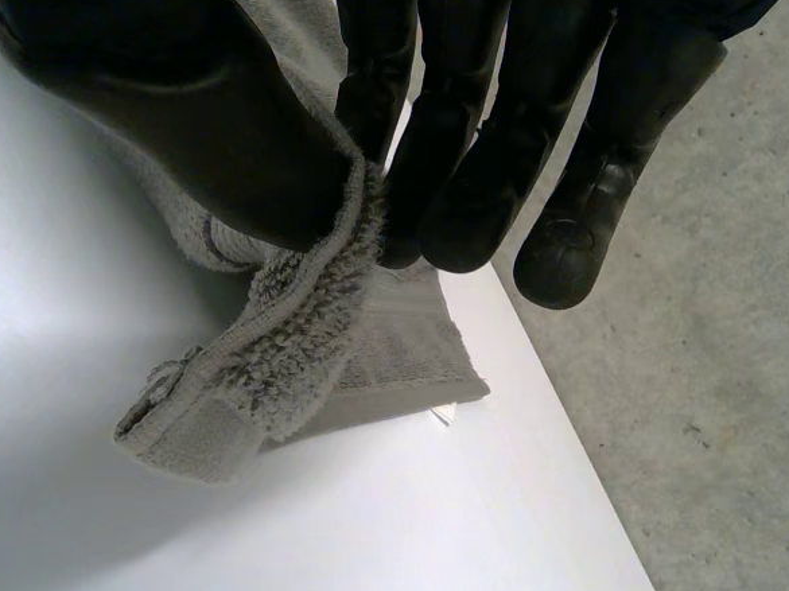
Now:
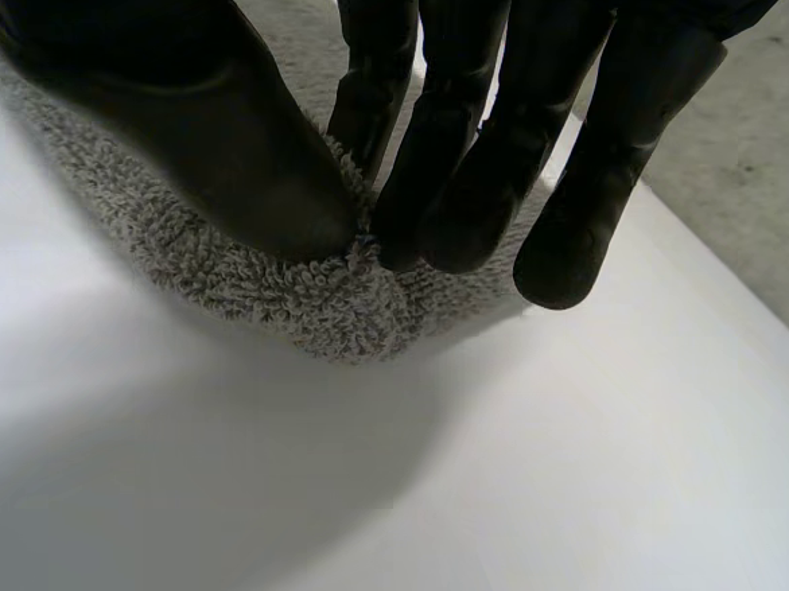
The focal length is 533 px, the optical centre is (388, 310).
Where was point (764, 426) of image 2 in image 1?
[486, 508]
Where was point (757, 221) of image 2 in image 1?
[566, 313]
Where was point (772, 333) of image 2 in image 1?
[547, 419]
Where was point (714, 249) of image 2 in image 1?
[527, 329]
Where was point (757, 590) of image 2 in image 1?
out of view
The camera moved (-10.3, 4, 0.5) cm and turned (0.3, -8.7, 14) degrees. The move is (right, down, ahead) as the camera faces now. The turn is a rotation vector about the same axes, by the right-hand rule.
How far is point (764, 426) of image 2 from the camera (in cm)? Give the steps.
In image 1: (486, 508)
Lens distortion: small
Corrected for the turn = (486, 508) rotated by (-0.3, 8.7, -14) degrees = (621, 479)
Parallax in x = 621 - 764 = -143 px
Pixels from centre = 621 - 388 = 233 px
Depth = (focal length * move right - pixels from centre * move ahead) / parallax = (533 * (-10.3) - 233 * 0.5) / (-143) = (-5489.9 - 116.5) / (-143) = -5606.4 / (-143) = 39.2 cm
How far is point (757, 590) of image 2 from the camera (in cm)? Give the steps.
In image 1: out of view, so can't triangulate
Depth by eye: about 29.2 cm
